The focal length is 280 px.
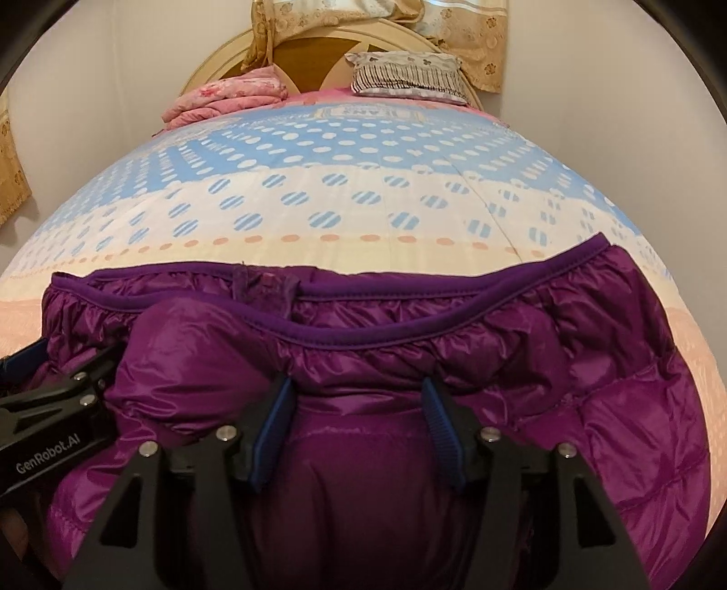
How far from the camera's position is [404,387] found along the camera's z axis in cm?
10.6

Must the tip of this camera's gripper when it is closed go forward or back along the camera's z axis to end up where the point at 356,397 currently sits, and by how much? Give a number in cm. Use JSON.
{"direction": "back", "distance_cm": 2.4}

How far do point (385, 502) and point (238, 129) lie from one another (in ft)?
2.49

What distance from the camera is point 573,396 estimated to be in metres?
0.10

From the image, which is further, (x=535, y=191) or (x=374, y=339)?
(x=535, y=191)

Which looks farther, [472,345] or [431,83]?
[431,83]

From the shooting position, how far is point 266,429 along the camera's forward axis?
0.246 feet

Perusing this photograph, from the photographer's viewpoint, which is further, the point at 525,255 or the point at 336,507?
the point at 525,255

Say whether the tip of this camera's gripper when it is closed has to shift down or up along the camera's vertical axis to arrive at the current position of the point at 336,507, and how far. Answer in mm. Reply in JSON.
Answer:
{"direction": "down", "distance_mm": 25}

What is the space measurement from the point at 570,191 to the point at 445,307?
42.8 cm

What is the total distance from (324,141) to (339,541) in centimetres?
49.1

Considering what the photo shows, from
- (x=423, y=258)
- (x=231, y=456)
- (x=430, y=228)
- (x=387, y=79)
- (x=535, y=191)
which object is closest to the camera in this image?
(x=231, y=456)

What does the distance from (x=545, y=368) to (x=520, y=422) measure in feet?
0.08

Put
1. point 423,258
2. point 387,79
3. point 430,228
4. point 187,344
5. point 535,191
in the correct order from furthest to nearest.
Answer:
1. point 387,79
2. point 535,191
3. point 430,228
4. point 423,258
5. point 187,344

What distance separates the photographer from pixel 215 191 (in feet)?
0.94

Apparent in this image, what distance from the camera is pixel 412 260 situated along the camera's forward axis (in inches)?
7.81

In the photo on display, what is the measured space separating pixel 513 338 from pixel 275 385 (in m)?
0.09

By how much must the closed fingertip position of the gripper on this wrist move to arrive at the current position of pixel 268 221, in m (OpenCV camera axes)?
(-0.079, -0.117, 0.105)

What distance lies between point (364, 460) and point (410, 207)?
0.749 ft

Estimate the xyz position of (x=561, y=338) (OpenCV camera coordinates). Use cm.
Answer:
(9.2, 1.2, 9.9)

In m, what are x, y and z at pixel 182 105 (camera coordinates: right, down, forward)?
(-0.748, -0.898, 0.785)

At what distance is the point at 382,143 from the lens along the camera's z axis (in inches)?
15.81

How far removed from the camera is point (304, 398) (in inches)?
4.22

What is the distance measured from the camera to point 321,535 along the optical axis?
63 millimetres

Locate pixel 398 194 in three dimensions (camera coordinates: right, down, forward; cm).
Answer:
(4.5, -11.9, 26.7)

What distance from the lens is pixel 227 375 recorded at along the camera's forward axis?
3.75 inches

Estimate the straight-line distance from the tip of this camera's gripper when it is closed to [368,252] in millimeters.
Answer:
109
